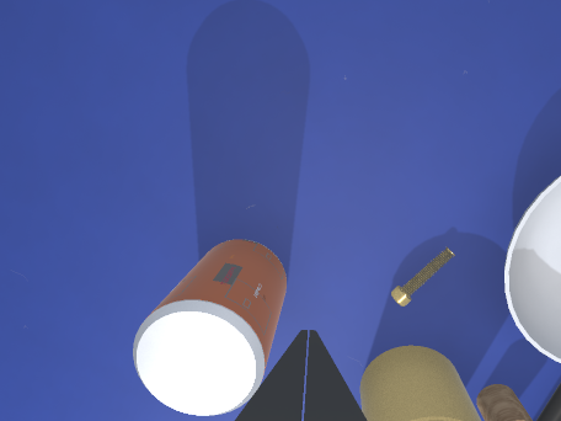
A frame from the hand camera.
> The can at (213,330) closer than the spot at (121,49)?
yes
> How far is the bolt at (420,278) from me, looking through this camera? A rough figure will do. Tell me briefly.
It's about 275 mm away.
> Tell me the distance between the camera and the spot at (485,21). A rough figure will do. Tell me briefly.
It's about 236 mm away.
> Estimate the camera's range to the cylinder at (505,411). A rough figure will do. Tell me briefly.
273 mm or so.
> Has the spot at (101,204) got more than 800 mm of space between it and the camera?
no
> Where along the depth axis is the spot at (474,107), counting from the camera? A rough figure will do. Tell me briefly.
I'd estimate 250 mm.
> Tell me the distance from the viewpoint to the spot at (546,26). A rough figure will do. Tell me briefly.
231 mm or so.
